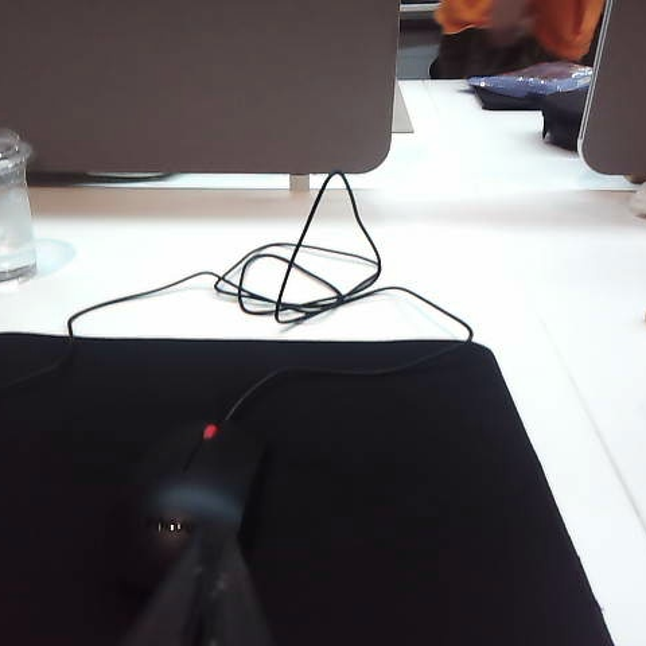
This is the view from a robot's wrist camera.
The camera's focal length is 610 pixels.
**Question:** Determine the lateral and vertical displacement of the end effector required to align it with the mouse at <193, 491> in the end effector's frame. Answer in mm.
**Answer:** 29 millimeters left and 122 millimeters down

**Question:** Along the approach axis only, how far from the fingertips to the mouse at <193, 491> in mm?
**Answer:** 127 millimeters

